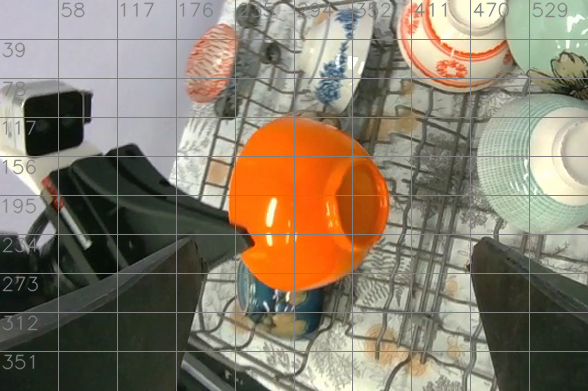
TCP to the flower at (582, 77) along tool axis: 21.3 cm
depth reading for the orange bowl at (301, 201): 26.6 cm
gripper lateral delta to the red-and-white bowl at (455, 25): 9.7 cm to the right
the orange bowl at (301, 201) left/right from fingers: 1.9 cm to the left
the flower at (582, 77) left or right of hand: Right
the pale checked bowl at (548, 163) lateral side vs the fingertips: Right
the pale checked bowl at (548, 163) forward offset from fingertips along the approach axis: 14.4 cm
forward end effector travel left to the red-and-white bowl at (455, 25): 27.1 cm
